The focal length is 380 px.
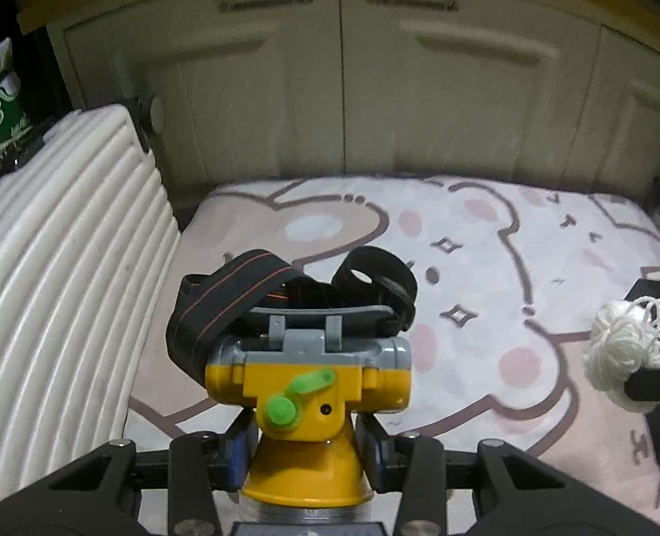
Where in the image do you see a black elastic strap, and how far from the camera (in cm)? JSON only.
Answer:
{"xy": [257, 288], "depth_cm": 13.3}

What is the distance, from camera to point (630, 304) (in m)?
0.182

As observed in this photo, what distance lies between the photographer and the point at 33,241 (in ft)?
0.693

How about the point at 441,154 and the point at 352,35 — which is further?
the point at 441,154

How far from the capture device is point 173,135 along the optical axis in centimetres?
51.7

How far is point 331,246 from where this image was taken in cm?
44.0

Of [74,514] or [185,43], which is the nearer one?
[74,514]

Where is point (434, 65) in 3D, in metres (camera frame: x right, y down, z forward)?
(0.135, -0.267, 0.436)

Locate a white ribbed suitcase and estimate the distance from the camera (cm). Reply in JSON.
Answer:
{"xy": [25, 288], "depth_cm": 20.0}

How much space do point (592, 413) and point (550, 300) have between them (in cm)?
13.7

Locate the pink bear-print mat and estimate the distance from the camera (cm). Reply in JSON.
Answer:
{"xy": [488, 242], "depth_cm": 44.4}

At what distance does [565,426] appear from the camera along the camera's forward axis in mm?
277

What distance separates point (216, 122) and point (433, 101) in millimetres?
299

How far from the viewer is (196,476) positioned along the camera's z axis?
2.83 inches

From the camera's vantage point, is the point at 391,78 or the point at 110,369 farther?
the point at 391,78

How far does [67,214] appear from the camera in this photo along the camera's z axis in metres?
0.247

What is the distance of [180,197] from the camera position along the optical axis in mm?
596

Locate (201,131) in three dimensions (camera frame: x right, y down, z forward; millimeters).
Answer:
(-182, -205, 517)

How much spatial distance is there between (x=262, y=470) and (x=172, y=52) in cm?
51.4

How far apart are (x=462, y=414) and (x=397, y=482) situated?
235 millimetres
